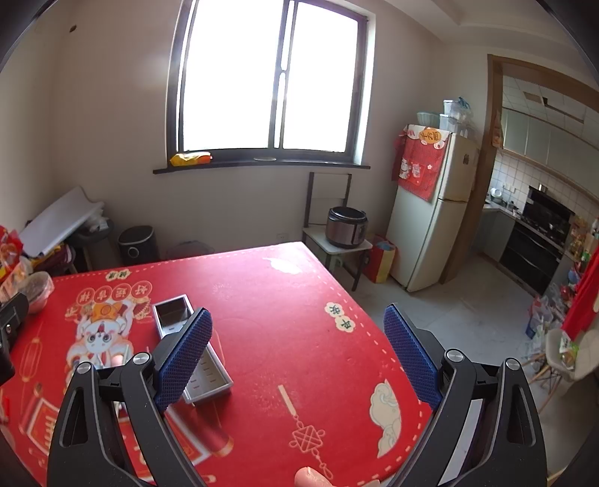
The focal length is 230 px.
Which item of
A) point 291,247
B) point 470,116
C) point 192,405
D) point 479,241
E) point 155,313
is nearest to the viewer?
point 192,405

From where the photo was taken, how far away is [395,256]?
189.2cm

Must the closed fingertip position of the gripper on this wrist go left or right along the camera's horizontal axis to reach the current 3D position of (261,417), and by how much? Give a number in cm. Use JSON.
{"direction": "left", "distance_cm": 6.2}

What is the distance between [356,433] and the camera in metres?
0.30

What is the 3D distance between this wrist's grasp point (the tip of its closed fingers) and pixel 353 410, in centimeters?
36.1

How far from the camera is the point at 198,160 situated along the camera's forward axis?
3.915ft

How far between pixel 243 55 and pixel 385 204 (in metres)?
1.70

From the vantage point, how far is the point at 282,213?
161.8 centimetres

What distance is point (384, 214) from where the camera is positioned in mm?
2055

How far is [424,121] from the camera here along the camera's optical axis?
1.38 metres

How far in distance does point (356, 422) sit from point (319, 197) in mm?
1521

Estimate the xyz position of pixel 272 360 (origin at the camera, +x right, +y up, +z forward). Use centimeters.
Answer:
(-4.9, -23.4, 44.4)

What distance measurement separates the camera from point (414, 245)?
1670 millimetres

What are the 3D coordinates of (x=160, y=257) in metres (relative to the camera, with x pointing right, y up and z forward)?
(-0.898, -0.055, 1.346)

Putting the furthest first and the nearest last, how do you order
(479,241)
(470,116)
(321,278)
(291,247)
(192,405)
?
(479,241) → (470,116) → (291,247) → (321,278) → (192,405)

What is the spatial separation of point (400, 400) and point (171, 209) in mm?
1441

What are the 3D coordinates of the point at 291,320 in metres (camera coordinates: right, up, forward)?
(-0.010, -0.176, 0.549)

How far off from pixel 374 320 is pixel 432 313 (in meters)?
0.55

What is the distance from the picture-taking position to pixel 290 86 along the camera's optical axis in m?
1.31

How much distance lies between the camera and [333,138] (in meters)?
1.67

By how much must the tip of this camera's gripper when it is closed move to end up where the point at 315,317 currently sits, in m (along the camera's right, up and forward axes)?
(0.050, -0.137, 0.435)

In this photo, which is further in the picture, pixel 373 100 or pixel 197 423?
pixel 373 100

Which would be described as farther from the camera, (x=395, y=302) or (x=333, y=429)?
(x=395, y=302)

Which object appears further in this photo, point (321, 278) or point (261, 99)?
point (261, 99)

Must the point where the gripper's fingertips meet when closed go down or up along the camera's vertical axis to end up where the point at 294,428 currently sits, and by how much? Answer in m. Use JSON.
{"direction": "down", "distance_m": 0.276}

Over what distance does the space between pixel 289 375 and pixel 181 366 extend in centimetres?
39.1

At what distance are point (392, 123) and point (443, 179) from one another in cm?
65.6
